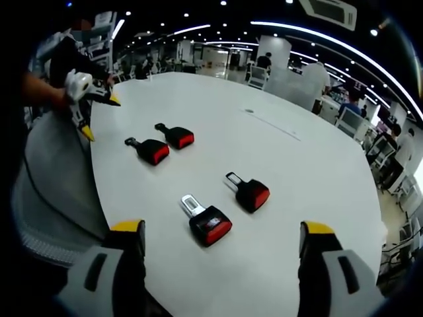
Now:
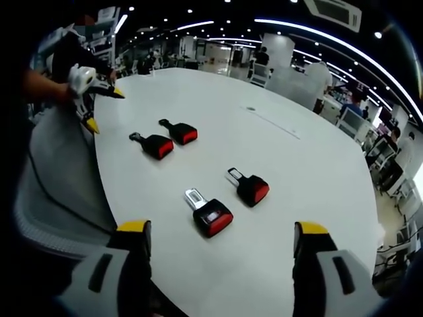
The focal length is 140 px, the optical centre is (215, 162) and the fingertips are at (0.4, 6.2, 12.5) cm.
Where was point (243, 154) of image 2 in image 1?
[242, 157]
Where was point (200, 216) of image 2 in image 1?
[197, 224]
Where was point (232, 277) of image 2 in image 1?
[232, 286]
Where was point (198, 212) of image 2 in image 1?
[194, 220]
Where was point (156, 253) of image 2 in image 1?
[152, 258]
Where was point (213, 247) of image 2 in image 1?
[212, 256]
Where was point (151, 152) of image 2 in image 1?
[146, 157]
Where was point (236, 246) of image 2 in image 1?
[237, 253]
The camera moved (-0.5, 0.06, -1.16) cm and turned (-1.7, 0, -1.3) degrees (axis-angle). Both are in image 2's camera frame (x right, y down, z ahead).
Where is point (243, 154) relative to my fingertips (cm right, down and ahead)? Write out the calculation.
Match in image 1: (242, 157)
Lens distortion: small
Corrected for the turn = (242, 157) rotated by (1.7, 0, 1.3) degrees = (242, 153)
Parallax in x = 242 - 243 = -1 px, too small to triangulate
Depth ≈ 34.1 cm
Right of the camera = (x - centre x) · depth / focal length = (243 - 215) · 34.1 / 140 = 6.8 cm
Down from the camera = (y - centre y) · depth / focal length = (154 - 162) · 34.1 / 140 = -1.9 cm
From the fingertips = (right, down, depth) - fingertips = (6.8, -1.9, 34.1) - (0.4, 6.2, 12.5) = (6.4, -8.1, 21.6) cm
If I closed now, would that point be between the fingertips? no
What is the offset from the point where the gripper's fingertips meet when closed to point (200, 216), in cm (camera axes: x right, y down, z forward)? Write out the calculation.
Match in image 1: (197, 224)
Lens distortion: small
Corrected for the turn = (197, 224) rotated by (1.7, 0, 1.3) degrees = (196, 219)
Parallax in x = 196 - 200 = -4 px, too small to triangulate
Depth ≈ 19.2 cm
Right of the camera ≈ -2.2 cm
Down from the camera ≈ 7.9 cm
From the fingertips = (right, down, depth) - fingertips = (-2.2, 7.9, 19.2) - (0.4, 6.2, 12.5) = (-2.6, 1.7, 6.7) cm
If I closed now, would that point be between the fingertips? no
